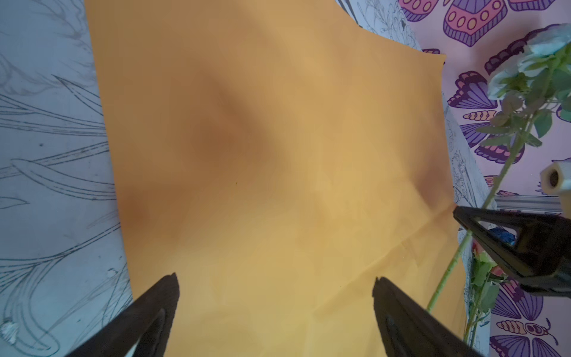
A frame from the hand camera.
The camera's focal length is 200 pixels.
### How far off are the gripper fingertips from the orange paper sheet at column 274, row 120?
13.0 centimeters

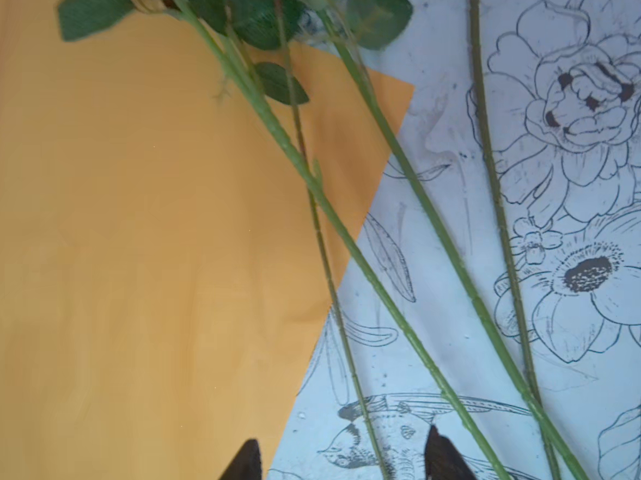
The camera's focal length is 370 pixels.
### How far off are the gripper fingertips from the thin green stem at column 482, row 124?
16.4 centimeters

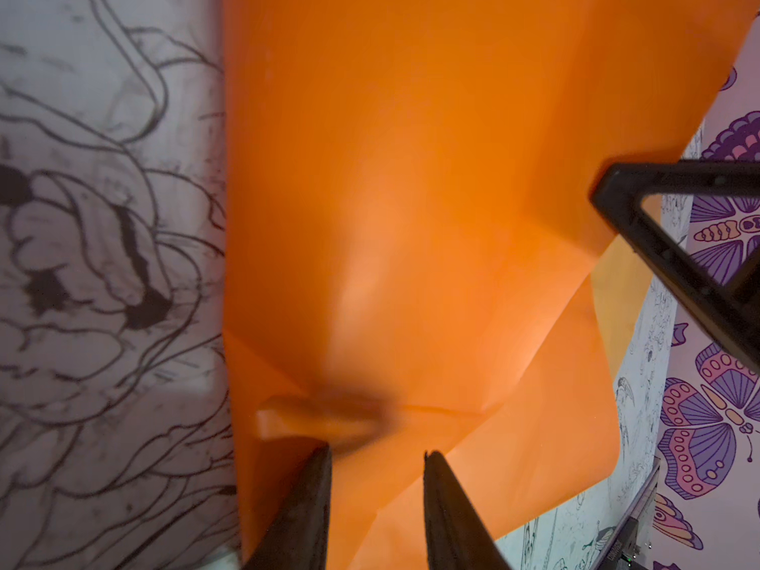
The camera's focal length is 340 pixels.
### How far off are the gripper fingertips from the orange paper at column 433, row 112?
8.9 centimeters

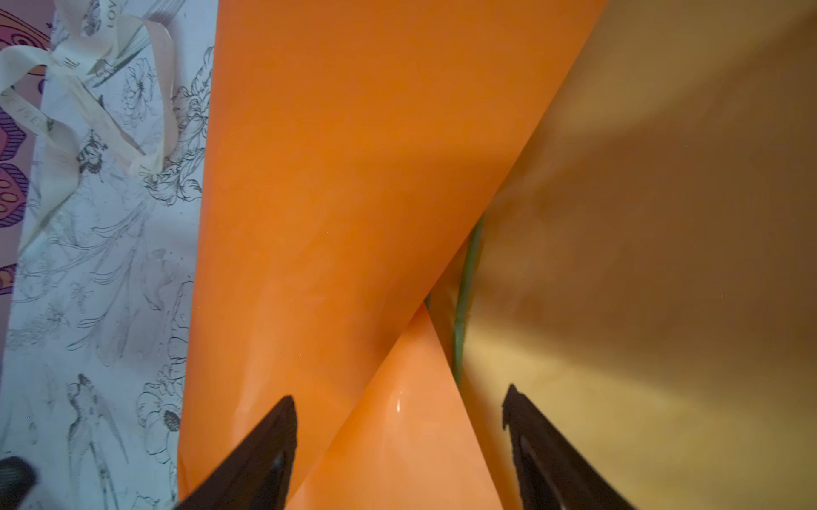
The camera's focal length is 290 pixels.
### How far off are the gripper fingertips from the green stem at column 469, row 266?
8.2 centimeters

